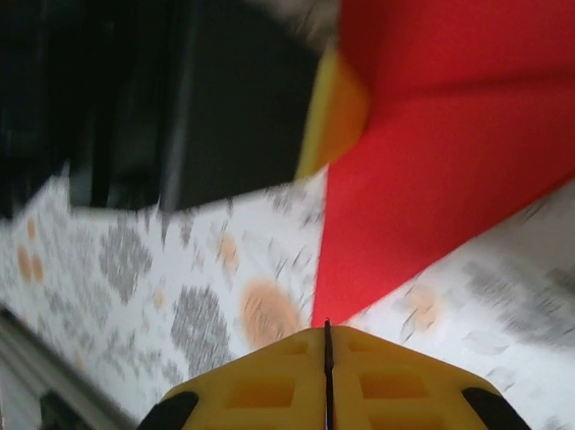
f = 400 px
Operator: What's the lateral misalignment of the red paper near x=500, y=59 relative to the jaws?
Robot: right by 4.7 centimetres
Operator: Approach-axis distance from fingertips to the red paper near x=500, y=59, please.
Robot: ~4.3 centimetres
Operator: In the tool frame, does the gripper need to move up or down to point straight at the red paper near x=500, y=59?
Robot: up
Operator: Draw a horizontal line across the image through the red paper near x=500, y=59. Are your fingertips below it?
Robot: yes
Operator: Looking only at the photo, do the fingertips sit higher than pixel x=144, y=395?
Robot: yes
